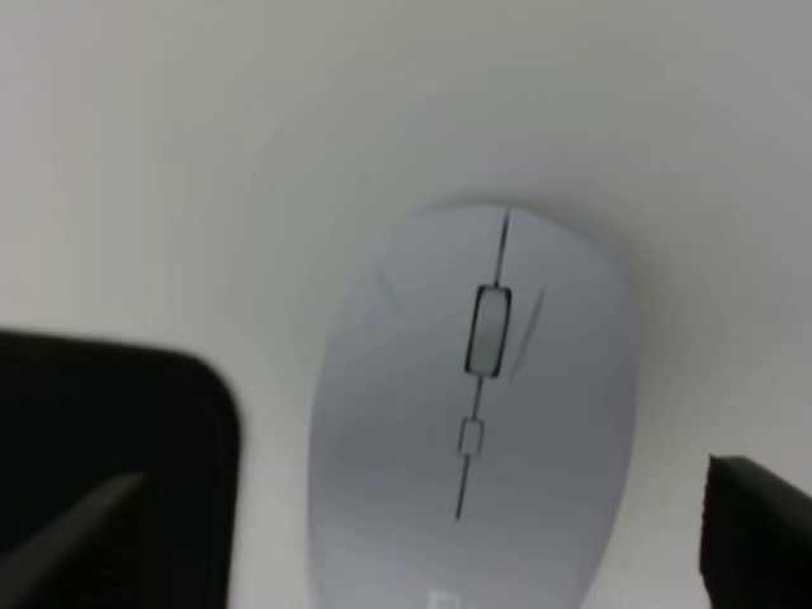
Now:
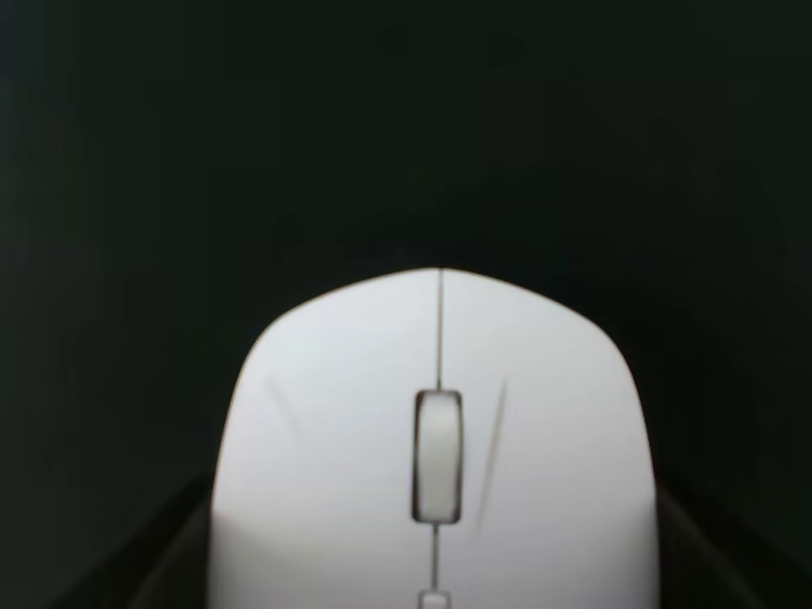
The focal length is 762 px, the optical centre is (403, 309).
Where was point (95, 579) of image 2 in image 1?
on the gripper
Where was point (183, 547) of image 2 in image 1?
on the gripper
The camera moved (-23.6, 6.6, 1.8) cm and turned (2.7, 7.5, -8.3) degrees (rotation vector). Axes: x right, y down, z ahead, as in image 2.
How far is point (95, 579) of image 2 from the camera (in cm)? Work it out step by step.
Same point in image 1: it moves with the camera, so can't triangulate
Depth by eye ≈ 8.7 cm
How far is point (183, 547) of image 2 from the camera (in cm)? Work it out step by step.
Same point in image 1: it moves with the camera, so can't triangulate
Depth by eye ≈ 10.5 cm
